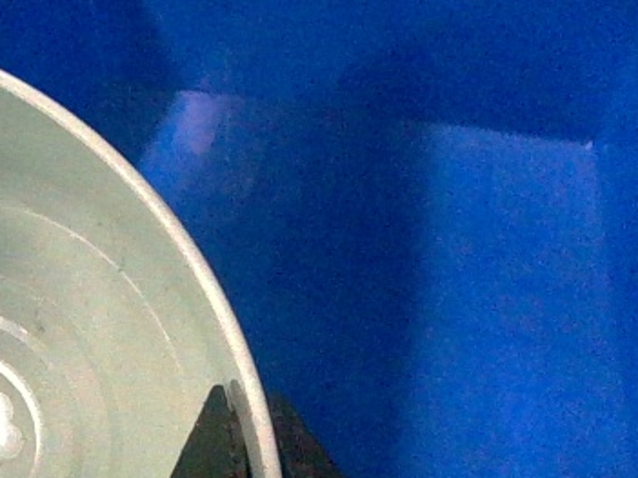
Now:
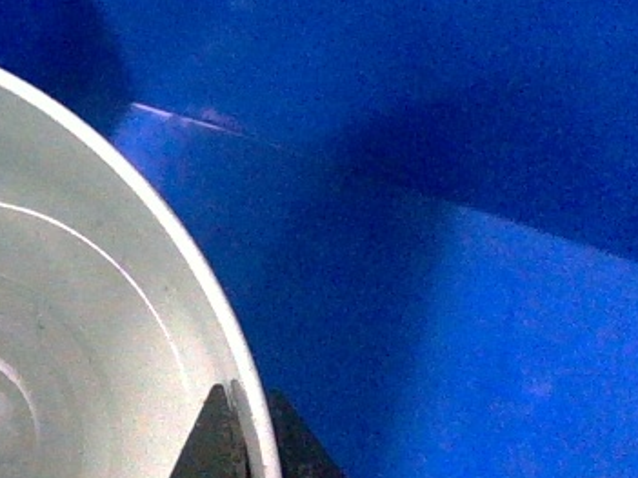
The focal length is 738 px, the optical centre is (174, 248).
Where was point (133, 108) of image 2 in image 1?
[179, 95]
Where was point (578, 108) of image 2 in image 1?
[503, 20]
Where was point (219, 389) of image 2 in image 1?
on the gripper
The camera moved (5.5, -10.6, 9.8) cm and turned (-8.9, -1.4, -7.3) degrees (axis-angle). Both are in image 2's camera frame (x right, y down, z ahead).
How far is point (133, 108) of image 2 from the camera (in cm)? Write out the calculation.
In image 1: (179, 95)
Lens distortion: small
Without the rotation = (179, 95) rotated by (8.9, 1.4, 7.3) degrees = (226, -26)
Shift in y = -26 - 108 = -134 px
Pixels from centre = -26 - 248 = -274 px
Depth = (focal length * move down - pixels from centre * move ahead) / shift = (738 * (-10.6) - (-274) * 9.8) / (-134) = (-7822.8 - (-2685.2)) / (-134) = -5137.6 / (-134) = 38.3 cm
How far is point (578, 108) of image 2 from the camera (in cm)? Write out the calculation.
In image 1: (503, 20)
Lens distortion: small
Without the rotation = (503, 20) rotated by (8.9, 1.4, 7.3) degrees = (581, -67)
Shift in y = -67 - 108 = -175 px
Pixels from centre = -67 - 248 = -315 px
Depth = (focal length * move down - pixels from centre * move ahead) / shift = (738 * (-10.6) - (-315) * 9.8) / (-175) = (-7822.8 - (-3087)) / (-175) = -4735.8 / (-175) = 27.1 cm
